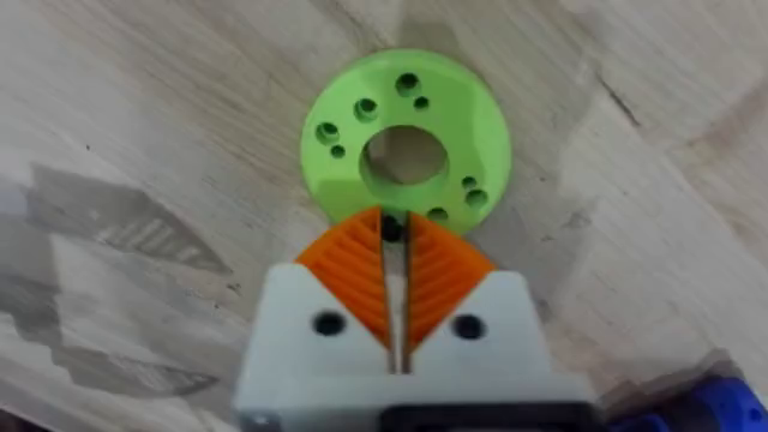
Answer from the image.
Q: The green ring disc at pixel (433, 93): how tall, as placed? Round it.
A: The green ring disc at pixel (433, 93) stands 0.03m high.
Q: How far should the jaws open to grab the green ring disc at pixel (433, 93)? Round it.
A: To grasp the green ring disc at pixel (433, 93), the gripper must open about 0.08m.
